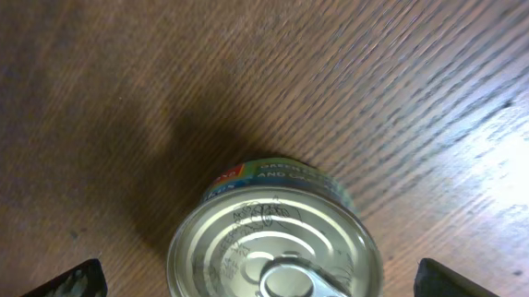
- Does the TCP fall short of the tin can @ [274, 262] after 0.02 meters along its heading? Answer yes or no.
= no
